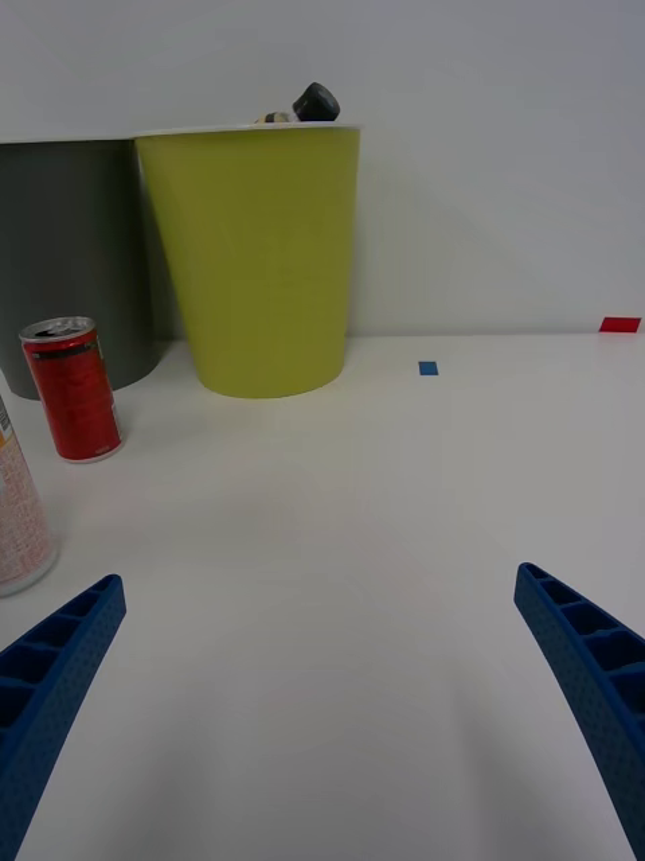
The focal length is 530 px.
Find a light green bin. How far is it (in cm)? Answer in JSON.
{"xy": [255, 256], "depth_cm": 43.8}
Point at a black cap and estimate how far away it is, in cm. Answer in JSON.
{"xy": [316, 101], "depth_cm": 39.6}
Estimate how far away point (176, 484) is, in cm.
38.9
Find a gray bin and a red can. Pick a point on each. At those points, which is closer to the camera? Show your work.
Gray bin: at (67, 256), depth: about 45.6 cm
Red can: at (70, 389), depth: about 39.0 cm
Depths: 39.0 < 45.6
Answer: red can
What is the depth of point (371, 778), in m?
0.21
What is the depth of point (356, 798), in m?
0.20
